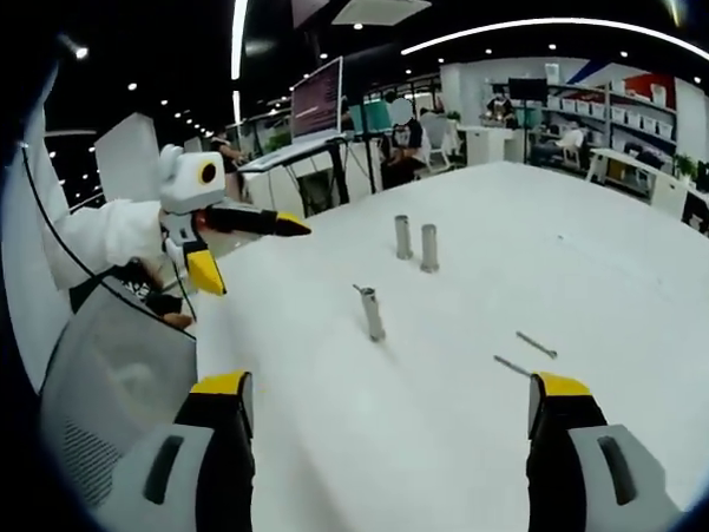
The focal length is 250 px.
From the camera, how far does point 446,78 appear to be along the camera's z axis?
4374 mm

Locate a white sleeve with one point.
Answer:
(105,236)

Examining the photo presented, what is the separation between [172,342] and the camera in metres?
0.264

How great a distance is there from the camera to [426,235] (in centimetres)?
31.1

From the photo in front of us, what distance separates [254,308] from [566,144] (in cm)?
460.4

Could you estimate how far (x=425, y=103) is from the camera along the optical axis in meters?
4.707

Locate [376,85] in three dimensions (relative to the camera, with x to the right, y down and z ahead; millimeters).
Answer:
(138, -1421, 1587)

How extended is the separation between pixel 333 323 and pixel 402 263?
144 millimetres

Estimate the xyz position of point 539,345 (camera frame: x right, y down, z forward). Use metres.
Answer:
(0.183, 0.080, 0.190)

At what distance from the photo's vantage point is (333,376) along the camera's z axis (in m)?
0.225

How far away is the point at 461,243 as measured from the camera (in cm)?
38.3

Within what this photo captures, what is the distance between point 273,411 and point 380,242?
322 millimetres

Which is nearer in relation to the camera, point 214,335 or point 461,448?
point 461,448

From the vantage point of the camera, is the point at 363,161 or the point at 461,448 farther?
the point at 363,161

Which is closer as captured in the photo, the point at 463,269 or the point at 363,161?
the point at 463,269

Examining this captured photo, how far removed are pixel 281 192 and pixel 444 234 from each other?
1.862m

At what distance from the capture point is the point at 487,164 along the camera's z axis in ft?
2.805

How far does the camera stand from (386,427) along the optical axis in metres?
0.171
